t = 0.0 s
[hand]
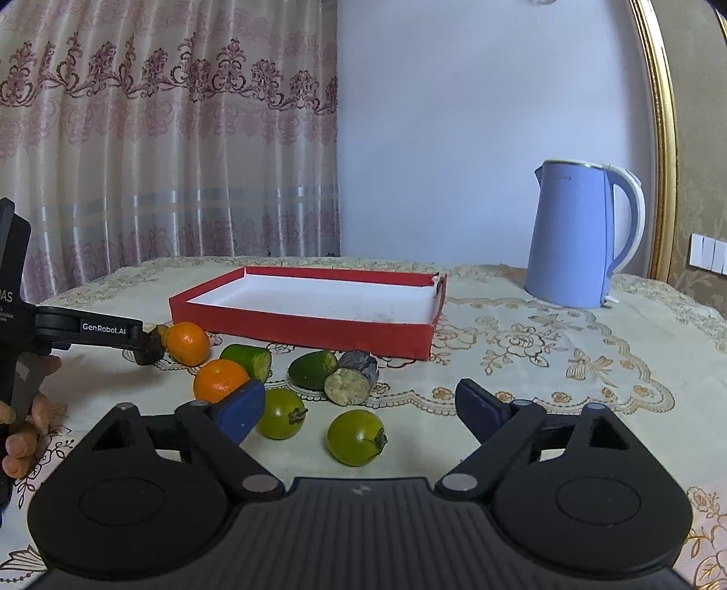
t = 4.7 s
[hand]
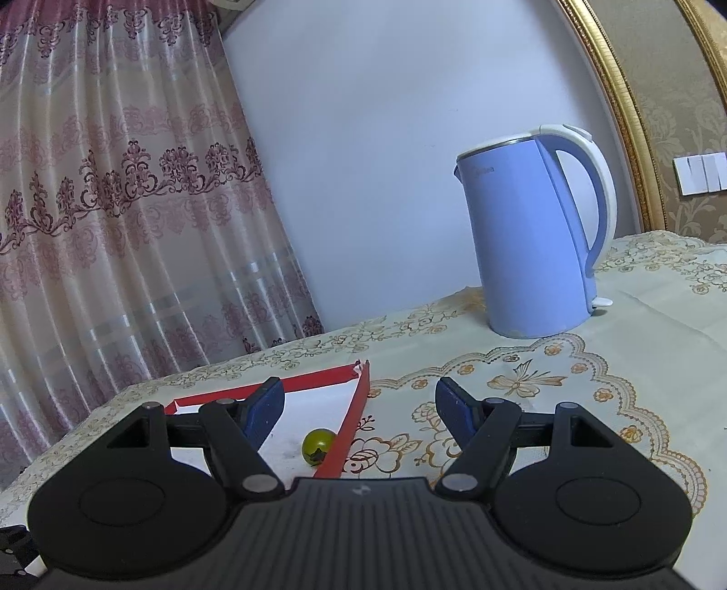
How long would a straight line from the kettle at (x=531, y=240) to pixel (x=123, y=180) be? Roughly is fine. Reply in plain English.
Around 1166 millimeters.

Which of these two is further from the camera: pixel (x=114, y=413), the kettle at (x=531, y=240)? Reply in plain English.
My answer is pixel (x=114, y=413).

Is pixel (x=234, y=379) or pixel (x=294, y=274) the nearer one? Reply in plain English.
Pixel (x=234, y=379) is closest.

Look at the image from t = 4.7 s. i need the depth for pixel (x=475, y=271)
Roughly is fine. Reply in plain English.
About 1008 millimeters.

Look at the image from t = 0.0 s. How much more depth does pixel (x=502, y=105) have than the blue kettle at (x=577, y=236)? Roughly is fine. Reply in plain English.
Pixel (x=502, y=105) is 500 millimeters farther back.

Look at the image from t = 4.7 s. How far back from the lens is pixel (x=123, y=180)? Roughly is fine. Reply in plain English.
It's roughly 873 millimeters from the lens.

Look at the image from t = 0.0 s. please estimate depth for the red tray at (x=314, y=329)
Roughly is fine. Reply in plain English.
The depth is 321 millimeters.

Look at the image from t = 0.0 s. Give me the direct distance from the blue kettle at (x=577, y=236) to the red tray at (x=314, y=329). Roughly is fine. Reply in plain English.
Roughly 405 millimeters in a straight line.

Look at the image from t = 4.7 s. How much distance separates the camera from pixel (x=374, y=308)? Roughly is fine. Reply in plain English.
Maybe 1254 millimeters.

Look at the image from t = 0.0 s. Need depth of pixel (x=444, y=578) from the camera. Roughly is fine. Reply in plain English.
Pixel (x=444, y=578) sits about 34 millimeters away.

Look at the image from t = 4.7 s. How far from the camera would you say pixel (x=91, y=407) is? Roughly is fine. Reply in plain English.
It's about 699 millimeters away.

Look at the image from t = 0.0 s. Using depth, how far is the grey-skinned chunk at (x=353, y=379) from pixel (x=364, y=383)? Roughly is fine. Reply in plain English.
Around 8 millimeters, point to point.

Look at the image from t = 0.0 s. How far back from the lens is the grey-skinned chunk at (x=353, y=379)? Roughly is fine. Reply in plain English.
Estimated at 237 millimeters.

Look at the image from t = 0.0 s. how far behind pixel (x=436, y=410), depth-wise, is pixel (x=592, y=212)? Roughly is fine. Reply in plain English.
Around 171 millimeters deeper.

